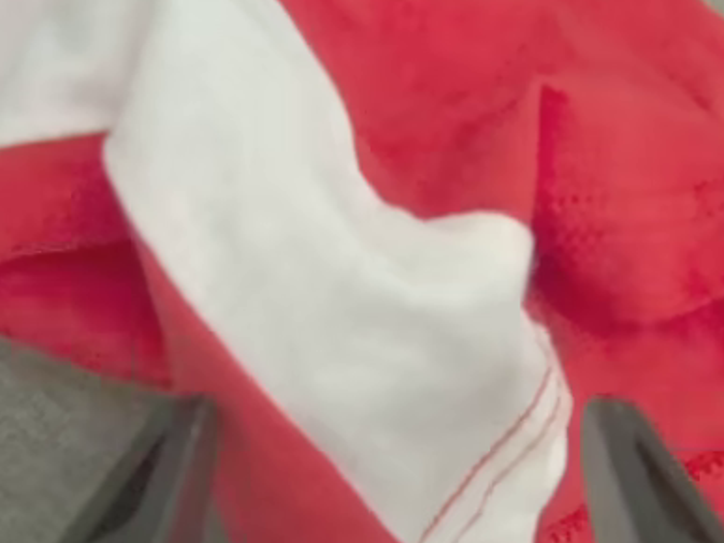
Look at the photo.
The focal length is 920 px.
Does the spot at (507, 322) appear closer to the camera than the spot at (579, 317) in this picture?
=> Yes
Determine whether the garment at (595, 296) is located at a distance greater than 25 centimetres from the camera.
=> No
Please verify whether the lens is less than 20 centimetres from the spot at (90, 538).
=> Yes
